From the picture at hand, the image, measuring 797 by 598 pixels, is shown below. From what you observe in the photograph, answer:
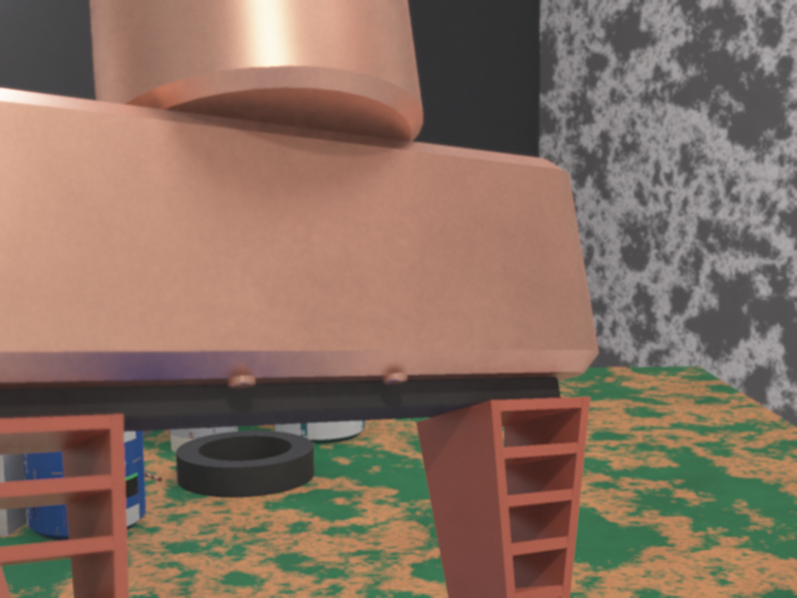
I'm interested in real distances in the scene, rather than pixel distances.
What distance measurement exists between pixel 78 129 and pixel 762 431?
91.3 cm

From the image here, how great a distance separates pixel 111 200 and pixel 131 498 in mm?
590

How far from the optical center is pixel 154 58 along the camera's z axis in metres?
0.200

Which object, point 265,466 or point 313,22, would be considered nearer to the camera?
point 313,22

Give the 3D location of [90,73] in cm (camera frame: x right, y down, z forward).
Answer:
(-104.9, -76.8, 361.8)

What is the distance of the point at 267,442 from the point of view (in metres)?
0.903

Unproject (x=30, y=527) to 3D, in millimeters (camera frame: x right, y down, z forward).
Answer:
(-254, 158, 735)

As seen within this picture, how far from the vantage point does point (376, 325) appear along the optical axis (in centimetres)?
21.1

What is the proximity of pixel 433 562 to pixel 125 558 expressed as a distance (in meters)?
0.523

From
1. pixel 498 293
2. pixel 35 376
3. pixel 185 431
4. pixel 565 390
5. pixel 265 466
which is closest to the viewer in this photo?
pixel 35 376

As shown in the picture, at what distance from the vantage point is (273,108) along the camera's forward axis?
0.207 metres

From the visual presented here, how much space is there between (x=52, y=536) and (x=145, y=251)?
0.595 metres

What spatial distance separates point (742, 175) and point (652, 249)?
0.517m

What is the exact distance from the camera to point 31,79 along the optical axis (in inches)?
138.71

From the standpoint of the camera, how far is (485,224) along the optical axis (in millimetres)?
233

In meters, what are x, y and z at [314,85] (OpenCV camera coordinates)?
(-0.016, -0.040, 0.200)

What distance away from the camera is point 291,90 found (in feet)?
0.657

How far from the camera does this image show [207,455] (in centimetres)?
88.6

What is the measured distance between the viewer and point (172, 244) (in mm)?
191

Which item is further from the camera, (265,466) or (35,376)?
(265,466)

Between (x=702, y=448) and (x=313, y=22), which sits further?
(x=702, y=448)

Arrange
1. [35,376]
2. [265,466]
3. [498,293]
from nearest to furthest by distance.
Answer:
[35,376], [498,293], [265,466]
